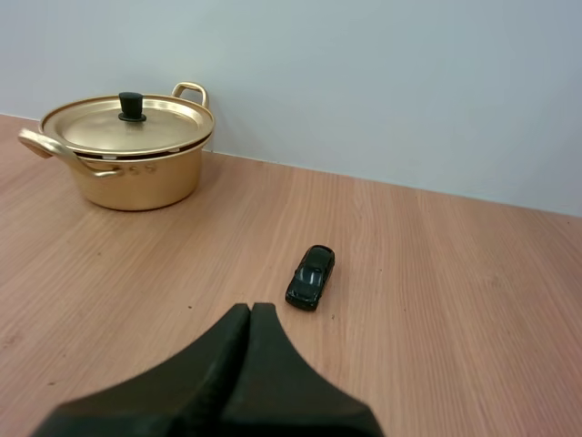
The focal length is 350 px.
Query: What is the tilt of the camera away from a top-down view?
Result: 55 deg
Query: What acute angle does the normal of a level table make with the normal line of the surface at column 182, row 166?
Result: 83 deg
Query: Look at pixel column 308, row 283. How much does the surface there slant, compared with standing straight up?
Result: 77 deg
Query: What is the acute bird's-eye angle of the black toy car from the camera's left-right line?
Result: 68 deg
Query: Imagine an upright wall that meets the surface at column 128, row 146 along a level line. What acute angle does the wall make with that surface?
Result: 89 deg
